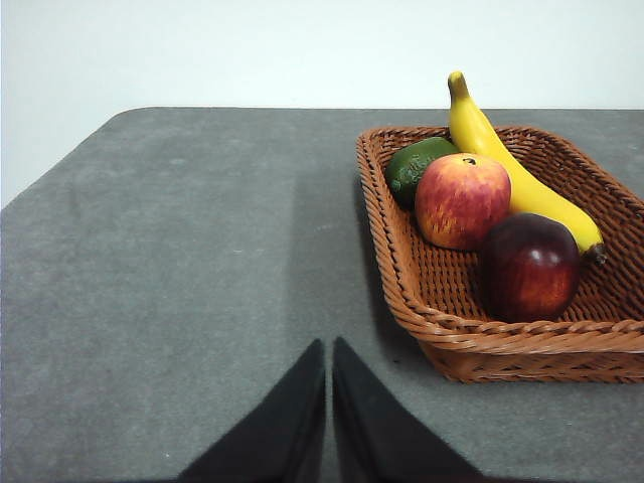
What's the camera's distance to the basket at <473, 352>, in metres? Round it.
0.21 metres.
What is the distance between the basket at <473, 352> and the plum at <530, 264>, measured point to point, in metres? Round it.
0.08 metres.
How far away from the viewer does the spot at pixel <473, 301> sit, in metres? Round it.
0.31 metres.
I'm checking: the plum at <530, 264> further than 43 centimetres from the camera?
No.
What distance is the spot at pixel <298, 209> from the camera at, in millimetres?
432 millimetres.
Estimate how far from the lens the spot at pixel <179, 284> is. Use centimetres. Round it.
33 centimetres.
